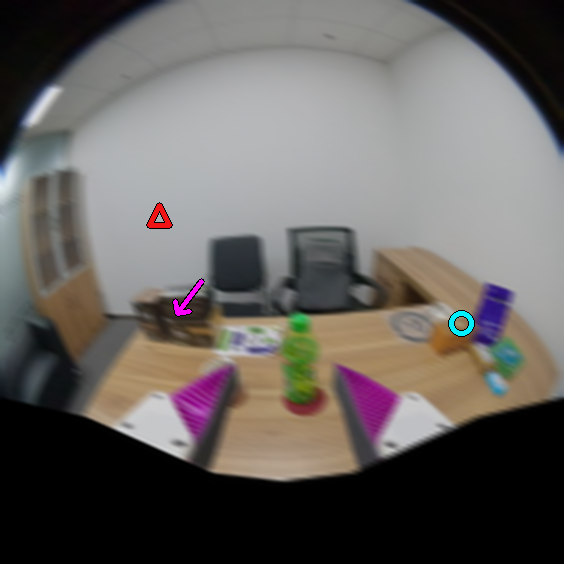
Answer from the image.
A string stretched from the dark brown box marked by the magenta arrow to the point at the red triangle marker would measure 1.5 m.
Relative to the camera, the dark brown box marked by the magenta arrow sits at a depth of 0.5 m.
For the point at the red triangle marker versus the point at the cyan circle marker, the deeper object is the point at the red triangle marker.
